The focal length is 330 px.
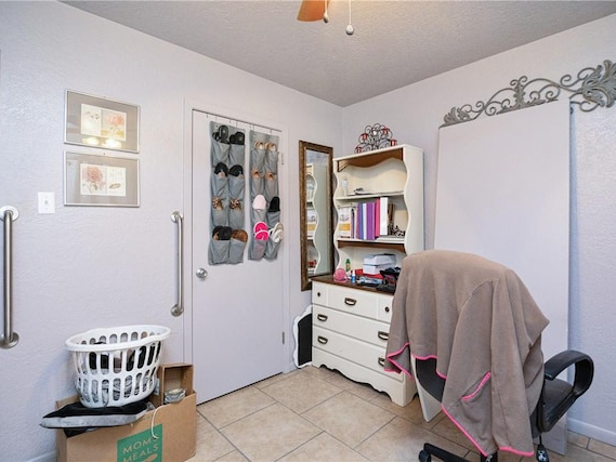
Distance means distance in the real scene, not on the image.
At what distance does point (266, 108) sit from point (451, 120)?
4.69ft

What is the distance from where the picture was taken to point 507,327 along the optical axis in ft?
3.68

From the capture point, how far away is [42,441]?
171 cm

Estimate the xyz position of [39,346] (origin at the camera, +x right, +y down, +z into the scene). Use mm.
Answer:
(-1352, 584, 1705)

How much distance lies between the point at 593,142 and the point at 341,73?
5.54ft

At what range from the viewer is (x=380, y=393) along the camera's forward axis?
2.39 m

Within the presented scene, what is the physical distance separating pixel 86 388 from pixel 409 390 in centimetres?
190

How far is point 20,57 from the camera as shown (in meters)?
1.66

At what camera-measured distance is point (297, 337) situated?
111 inches

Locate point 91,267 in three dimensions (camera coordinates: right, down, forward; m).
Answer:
(-1.19, 0.20, 1.86)

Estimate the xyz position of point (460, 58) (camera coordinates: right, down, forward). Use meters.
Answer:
(1.08, -1.21, 2.29)

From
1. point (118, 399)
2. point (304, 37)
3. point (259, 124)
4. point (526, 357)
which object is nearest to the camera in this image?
point (526, 357)

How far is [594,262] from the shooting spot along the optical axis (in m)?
1.85

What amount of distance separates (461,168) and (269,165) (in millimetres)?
1431

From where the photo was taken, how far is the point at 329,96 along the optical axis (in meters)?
2.98

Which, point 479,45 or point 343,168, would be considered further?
point 343,168

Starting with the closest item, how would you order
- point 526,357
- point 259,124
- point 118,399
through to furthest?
point 526,357 → point 118,399 → point 259,124

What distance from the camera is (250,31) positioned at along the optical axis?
1997 millimetres

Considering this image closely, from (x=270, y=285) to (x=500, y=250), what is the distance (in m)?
1.68

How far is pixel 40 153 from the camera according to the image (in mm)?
1708

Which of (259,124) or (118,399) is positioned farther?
(259,124)

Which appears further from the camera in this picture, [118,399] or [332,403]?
[332,403]

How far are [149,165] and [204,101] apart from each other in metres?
0.60
